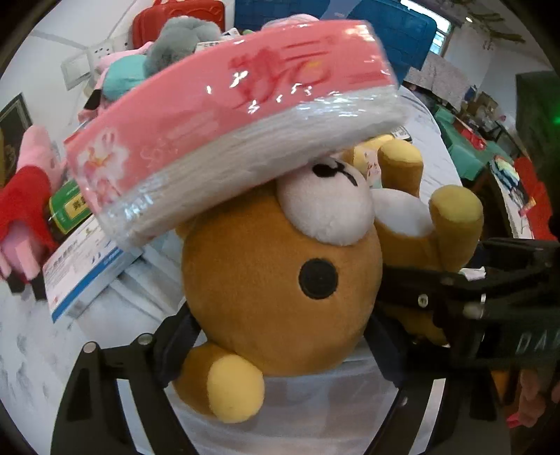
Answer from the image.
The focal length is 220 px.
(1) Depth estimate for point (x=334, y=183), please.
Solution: It's about 70 mm away.
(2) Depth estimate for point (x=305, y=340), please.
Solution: It's about 75 mm away.
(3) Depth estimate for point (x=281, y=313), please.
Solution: It's about 74 mm away.
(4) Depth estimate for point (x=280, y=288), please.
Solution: It's about 73 mm away.
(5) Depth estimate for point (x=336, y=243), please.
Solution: It's about 73 mm away.
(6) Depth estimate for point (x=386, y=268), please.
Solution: It's about 90 mm away.
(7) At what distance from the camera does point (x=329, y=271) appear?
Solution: Looks like 73 mm.
